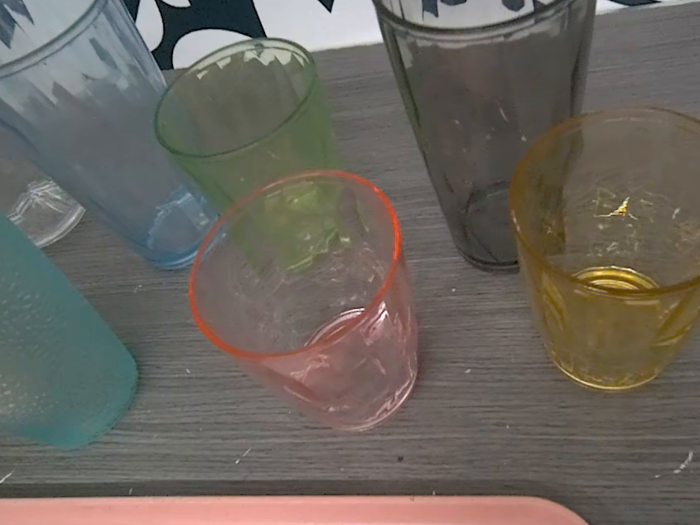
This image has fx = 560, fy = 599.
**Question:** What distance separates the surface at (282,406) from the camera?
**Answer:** 28.6 cm

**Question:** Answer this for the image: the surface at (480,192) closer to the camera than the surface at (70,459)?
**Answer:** Yes

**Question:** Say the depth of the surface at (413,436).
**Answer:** 25.4 cm

